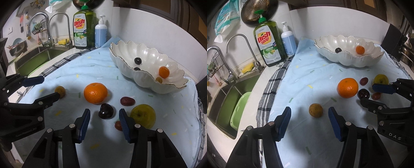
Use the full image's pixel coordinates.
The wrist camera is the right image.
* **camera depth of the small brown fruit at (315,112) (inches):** 5.2
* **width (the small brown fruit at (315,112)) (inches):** 1.0
